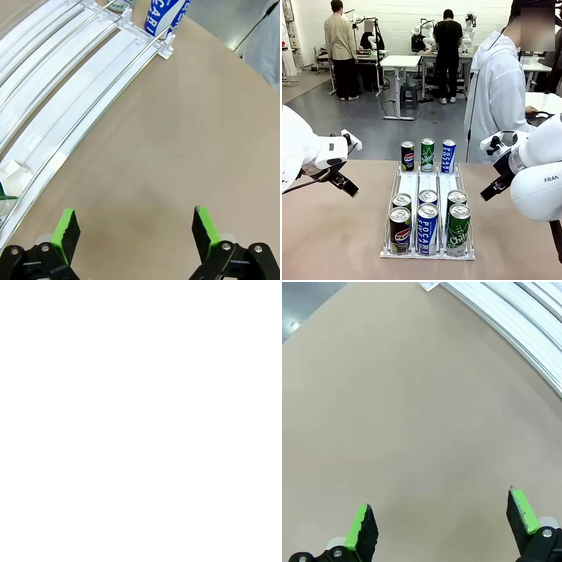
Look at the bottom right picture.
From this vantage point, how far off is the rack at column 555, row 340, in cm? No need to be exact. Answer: Approximately 23cm.
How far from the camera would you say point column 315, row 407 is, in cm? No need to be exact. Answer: Approximately 29cm.
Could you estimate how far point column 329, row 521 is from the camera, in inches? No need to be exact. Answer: Approximately 10in.
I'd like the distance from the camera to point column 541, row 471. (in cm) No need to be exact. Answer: Approximately 23cm.
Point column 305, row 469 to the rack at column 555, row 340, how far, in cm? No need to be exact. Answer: Approximately 33cm.
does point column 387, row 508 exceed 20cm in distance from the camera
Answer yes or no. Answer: Yes.
